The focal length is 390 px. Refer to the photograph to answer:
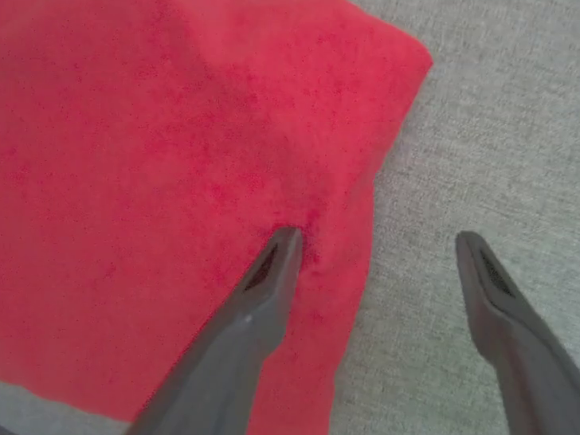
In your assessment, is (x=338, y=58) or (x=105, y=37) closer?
(x=338, y=58)

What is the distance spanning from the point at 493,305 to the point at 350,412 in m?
0.07

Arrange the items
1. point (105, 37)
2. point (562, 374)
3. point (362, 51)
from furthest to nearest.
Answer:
point (105, 37) → point (362, 51) → point (562, 374)

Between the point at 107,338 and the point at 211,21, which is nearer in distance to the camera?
the point at 211,21

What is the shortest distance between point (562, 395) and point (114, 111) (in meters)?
0.14

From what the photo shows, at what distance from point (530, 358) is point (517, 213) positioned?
6.1 centimetres

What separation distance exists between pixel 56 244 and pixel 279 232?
84 millimetres

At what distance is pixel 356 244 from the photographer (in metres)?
0.12

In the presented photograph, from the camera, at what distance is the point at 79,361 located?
0.15 metres

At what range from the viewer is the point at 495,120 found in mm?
114

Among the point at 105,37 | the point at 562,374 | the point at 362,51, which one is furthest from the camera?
the point at 105,37

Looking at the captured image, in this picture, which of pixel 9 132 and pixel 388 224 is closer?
pixel 388 224

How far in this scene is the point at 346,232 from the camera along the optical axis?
0.12m

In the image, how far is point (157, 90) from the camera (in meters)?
0.13

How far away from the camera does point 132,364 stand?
14.2cm

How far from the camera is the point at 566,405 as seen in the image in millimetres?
55

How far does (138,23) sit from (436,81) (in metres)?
0.10

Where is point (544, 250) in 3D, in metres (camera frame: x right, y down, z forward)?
(0.078, 0.011, 0.109)

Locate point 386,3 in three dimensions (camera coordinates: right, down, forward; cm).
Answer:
(3.2, -7.2, 12.6)

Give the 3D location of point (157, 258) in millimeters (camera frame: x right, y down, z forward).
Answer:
(-42, 13, 138)

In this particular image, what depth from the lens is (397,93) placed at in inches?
4.32

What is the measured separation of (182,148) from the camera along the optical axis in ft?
0.44

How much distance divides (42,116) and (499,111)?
0.499ft
